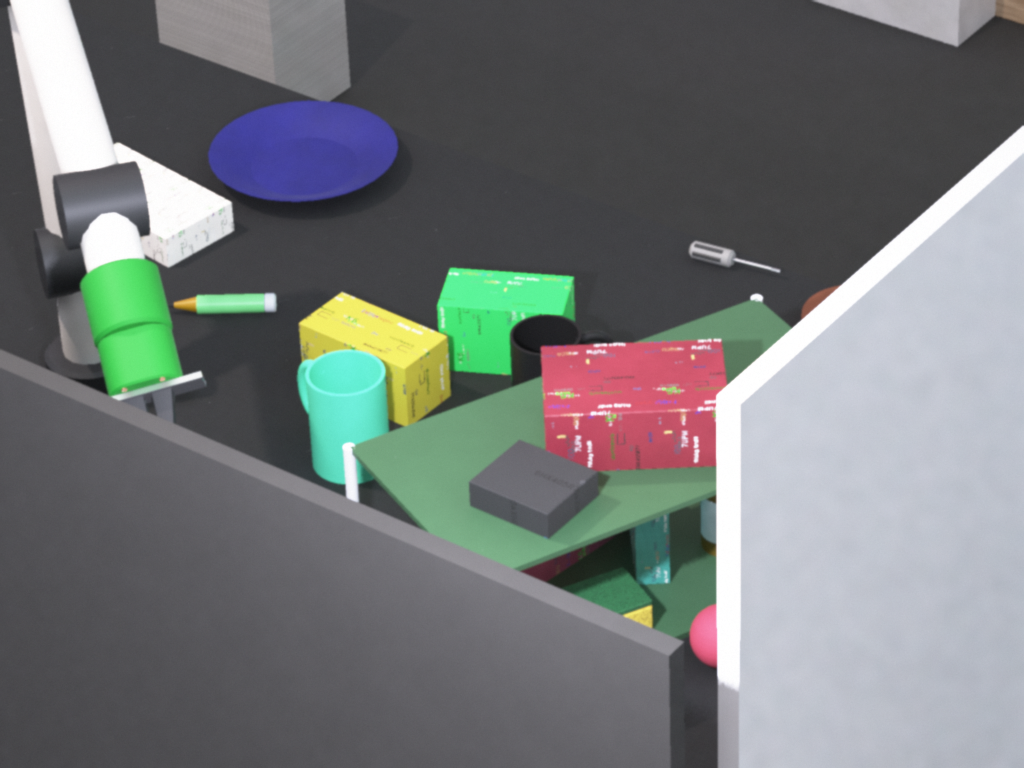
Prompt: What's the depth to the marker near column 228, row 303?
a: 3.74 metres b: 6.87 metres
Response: a

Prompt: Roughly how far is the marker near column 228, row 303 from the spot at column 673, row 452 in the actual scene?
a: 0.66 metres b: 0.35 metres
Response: a

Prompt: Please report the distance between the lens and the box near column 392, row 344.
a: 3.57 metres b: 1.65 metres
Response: a

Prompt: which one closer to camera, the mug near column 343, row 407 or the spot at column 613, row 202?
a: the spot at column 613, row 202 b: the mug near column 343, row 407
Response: b

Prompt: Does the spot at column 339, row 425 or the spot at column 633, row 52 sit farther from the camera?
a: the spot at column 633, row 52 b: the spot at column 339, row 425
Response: a

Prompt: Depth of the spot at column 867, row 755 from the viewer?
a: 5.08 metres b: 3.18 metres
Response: b

